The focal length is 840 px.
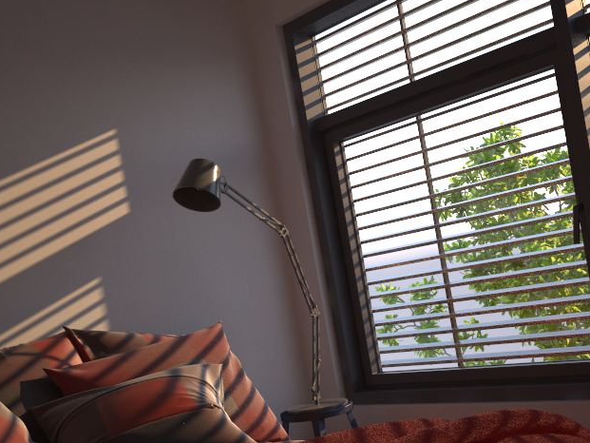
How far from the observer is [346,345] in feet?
13.7

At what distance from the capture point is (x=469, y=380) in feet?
12.2

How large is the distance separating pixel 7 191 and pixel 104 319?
0.65 meters

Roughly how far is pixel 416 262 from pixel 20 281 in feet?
5.75

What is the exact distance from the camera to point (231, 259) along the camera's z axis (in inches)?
162

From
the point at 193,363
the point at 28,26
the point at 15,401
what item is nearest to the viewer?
the point at 15,401

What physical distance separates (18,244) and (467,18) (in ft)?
6.87

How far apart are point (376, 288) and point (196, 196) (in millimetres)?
1130

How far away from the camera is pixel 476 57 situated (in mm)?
3551

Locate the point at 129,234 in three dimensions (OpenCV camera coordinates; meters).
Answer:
(-0.73, 0.06, 3.77)

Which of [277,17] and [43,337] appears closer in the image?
[43,337]

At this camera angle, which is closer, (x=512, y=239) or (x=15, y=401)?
(x=15, y=401)

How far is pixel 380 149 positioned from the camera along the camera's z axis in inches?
160

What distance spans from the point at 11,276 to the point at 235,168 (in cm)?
127

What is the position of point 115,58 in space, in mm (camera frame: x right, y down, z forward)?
(-802, -725, 3896)

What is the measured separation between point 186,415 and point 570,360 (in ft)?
5.47

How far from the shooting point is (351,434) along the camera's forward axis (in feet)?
7.23

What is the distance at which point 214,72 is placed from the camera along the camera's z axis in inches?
167

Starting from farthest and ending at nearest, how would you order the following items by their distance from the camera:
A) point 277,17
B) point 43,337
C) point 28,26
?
point 277,17
point 28,26
point 43,337

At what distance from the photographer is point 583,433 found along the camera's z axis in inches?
89.8

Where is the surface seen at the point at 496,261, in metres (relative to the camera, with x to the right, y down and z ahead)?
(0.87, 0.17, 3.61)

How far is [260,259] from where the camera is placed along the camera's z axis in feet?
13.9

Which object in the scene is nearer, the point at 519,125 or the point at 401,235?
the point at 519,125
